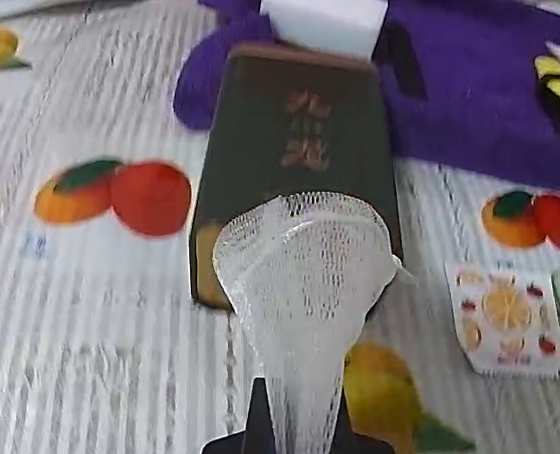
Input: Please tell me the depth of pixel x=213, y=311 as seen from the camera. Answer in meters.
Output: 0.234 m
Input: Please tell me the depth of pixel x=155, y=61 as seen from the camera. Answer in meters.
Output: 0.344 m
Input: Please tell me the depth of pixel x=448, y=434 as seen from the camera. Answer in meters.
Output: 0.209 m
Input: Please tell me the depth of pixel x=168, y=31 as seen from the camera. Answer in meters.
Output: 0.368 m
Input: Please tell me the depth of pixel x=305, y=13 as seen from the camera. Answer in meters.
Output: 0.329 m
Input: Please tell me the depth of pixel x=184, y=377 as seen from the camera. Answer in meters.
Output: 0.212 m
